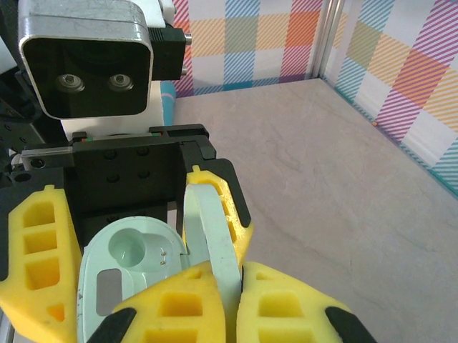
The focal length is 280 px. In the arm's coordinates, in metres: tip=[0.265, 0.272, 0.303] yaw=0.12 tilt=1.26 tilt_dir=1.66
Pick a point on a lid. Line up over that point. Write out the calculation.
Lid: pixel (207, 229)
Where the gripper would land: (230, 278)
Gap right in the picture: about -0.008 m
Gap up in the picture: about 0.006 m
Picture right, in the arm's axes = (cos(yaw), sin(yaw)) = (cos(0.12), sin(0.12)) = (0.993, 0.120)
Picture up, in the arm's axes = (-sin(yaw), cos(yaw)) = (-0.120, 0.993)
Move = gap right * picture right + gap up * picture up = -0.008 * (0.993, 0.120) + 0.006 * (-0.120, 0.993) = (-0.009, 0.005) m
Target = tip + move = (0.265, 0.272) + (-0.009, 0.005) = (0.256, 0.277) m
Length of the move = sqrt((-0.009)^2 + 0.005^2) = 0.010 m
Lined up to begin with (within 0.02 m)? 0.010 < 0.02, so yes
